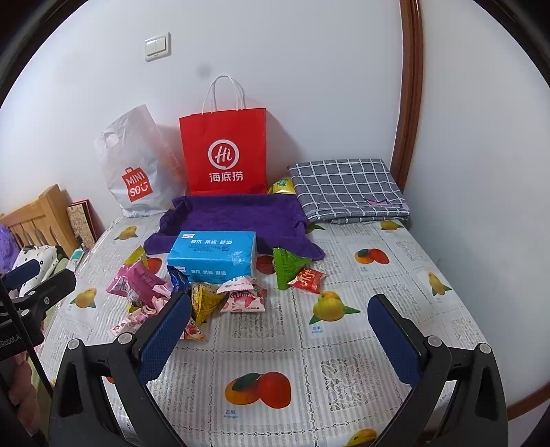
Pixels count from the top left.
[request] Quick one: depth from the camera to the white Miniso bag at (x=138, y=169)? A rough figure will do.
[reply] 47 centimeters from the camera.
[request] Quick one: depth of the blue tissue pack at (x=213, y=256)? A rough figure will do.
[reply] 34 centimeters from the camera.
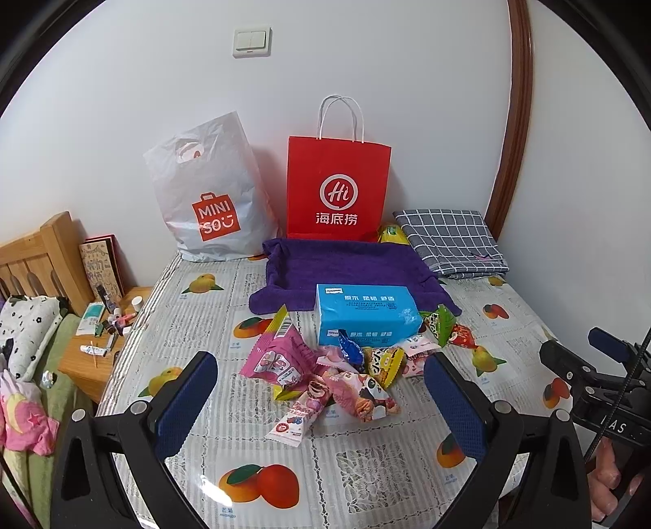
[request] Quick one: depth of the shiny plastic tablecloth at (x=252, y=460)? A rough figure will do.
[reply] 21 centimeters from the camera.
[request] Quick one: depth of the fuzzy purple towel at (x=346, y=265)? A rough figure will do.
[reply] 56 centimeters from the camera.
